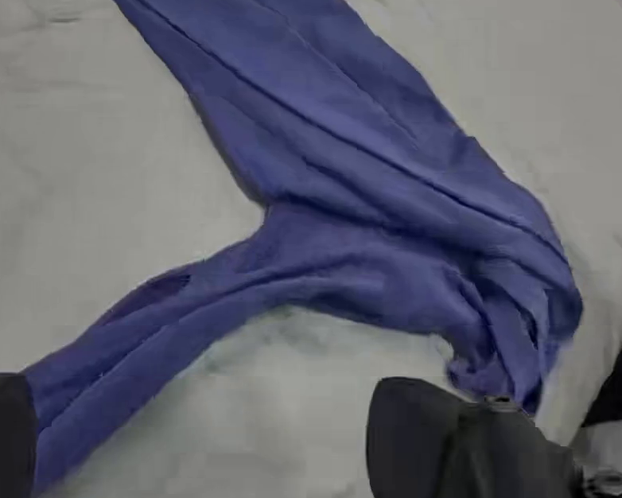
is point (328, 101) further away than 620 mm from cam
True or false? false
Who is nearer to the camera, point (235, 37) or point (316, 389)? point (316, 389)
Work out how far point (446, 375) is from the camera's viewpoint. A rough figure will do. 246 mm
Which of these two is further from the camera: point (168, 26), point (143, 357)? point (168, 26)
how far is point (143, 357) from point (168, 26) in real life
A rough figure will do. 210 mm
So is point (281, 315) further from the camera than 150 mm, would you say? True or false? true
